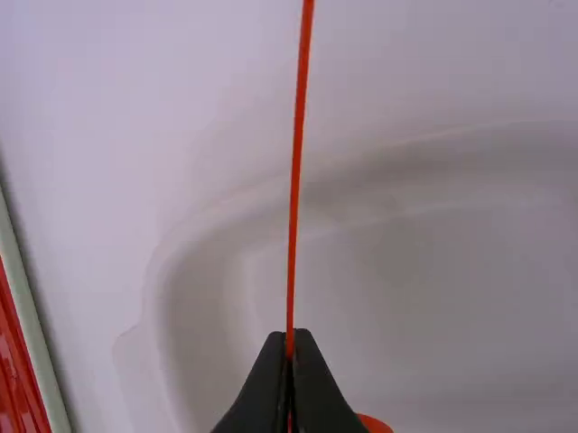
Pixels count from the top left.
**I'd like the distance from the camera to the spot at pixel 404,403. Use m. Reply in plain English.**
Looking through the camera, the spot at pixel 404,403 is about 0.159 meters away.

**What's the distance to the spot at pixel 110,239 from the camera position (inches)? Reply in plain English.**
In camera coordinates, the spot at pixel 110,239 has a depth of 8.1 inches.

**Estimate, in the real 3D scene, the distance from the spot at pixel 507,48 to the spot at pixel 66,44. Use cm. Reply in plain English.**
From the spot at pixel 507,48 to the spot at pixel 66,44 it is 22.4 centimeters.

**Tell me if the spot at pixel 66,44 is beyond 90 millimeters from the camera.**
yep

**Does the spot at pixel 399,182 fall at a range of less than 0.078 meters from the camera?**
nope

